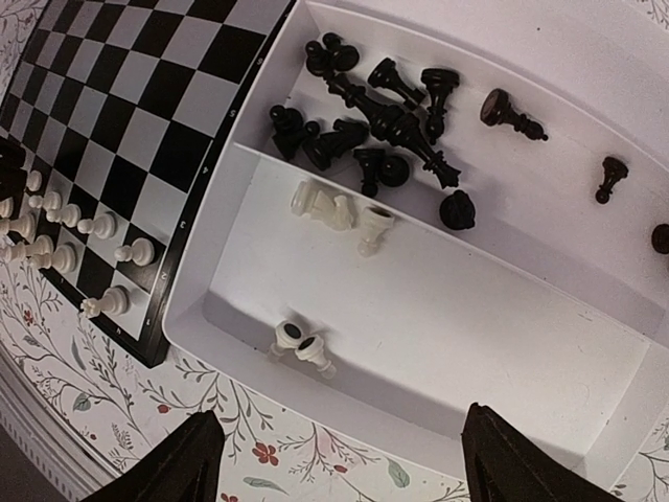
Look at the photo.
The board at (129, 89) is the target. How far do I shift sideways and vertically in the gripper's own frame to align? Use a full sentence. The alignment correction needed for the board at (129, 89) in the gripper frame is 5.1 inches left and 3.9 inches up.
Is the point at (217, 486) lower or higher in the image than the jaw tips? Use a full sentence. The point at (217, 486) is lower in the image.
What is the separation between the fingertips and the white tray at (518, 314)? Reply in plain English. Straight-line range from the fingertips to the white tray at (518, 314): 4.7 inches.
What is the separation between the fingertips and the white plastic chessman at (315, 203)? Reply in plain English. Straight-line range from the fingertips to the white plastic chessman at (315, 203): 4.3 inches.
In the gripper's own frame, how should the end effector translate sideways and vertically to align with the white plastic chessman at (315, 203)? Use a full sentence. To center the white plastic chessman at (315, 203) on the tool axis, the gripper moves 0.4 inches left and 1.3 inches up.
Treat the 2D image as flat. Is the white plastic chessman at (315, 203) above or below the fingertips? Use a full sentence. The white plastic chessman at (315, 203) appears above the fingertips in the 2D image.
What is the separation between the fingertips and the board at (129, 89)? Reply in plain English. Straight-line range from the fingertips to the board at (129, 89): 8.6 inches.
